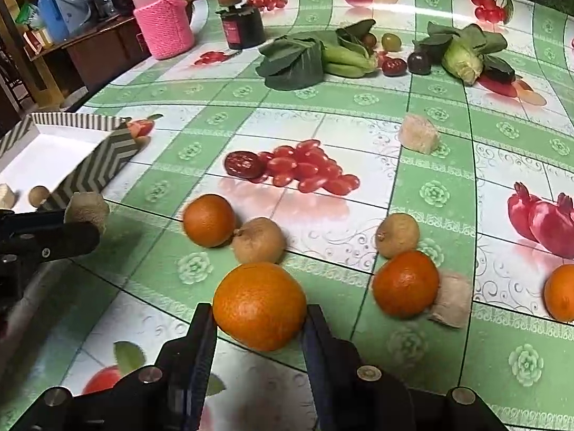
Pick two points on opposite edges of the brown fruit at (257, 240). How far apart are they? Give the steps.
Physical size ≈ 2.9 cm
Edges: (231, 241), (286, 240)
Size in pixels = √((286 − 231)² + (241 − 240)²) = 55 px
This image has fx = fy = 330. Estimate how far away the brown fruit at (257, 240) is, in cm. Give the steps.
Distance = focal length × physical size / size in pixels = 330 × 2.9 / 55 = 17.4 cm
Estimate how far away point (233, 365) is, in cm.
14.6
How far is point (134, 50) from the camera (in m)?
1.27
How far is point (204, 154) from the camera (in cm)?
25.7
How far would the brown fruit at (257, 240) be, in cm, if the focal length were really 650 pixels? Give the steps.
Distance = focal length × physical size / size in pixels = 650 × 2.9 / 55 = 34.3 cm
